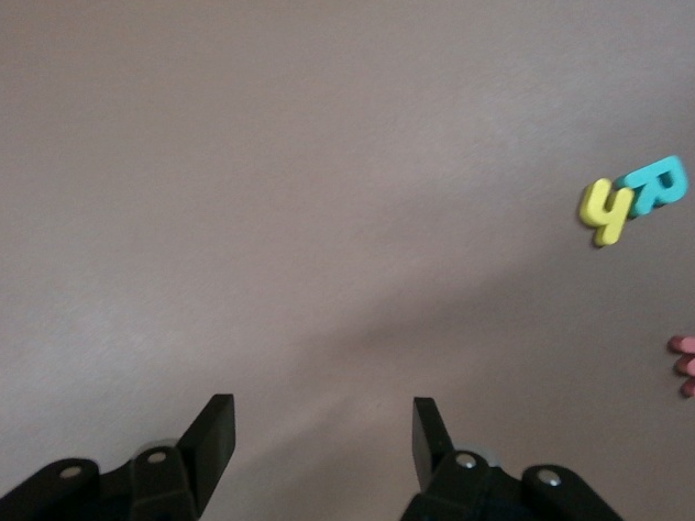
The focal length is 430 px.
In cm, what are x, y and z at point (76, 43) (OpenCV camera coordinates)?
(-15.2, -12.1, 23.9)

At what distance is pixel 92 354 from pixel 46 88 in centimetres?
15.1

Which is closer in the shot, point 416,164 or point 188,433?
point 188,433

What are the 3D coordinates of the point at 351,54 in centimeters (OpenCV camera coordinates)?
(0.2, -11.8, 24.4)

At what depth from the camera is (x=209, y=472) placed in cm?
12.9

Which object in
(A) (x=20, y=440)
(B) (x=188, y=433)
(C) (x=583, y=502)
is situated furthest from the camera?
(A) (x=20, y=440)

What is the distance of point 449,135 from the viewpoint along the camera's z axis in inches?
9.65

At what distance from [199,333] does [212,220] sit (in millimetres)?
64

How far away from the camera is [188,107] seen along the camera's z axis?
0.24m

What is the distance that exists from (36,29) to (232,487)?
0.913 ft

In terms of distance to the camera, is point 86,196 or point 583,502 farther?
point 86,196

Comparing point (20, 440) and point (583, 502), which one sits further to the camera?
point (20, 440)

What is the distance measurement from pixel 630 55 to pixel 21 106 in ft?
1.15

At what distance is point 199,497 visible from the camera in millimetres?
119

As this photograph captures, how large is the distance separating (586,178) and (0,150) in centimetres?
33.3

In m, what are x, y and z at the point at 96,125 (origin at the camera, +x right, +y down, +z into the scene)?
(-0.141, -0.075, 0.238)

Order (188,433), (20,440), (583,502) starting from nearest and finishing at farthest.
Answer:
(583,502) → (188,433) → (20,440)

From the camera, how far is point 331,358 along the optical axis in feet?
0.79

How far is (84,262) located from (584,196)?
288 millimetres

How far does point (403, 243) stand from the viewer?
0.797 ft

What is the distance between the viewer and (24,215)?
236 millimetres

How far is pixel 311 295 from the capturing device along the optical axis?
0.789 ft

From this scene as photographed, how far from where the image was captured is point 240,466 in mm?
237
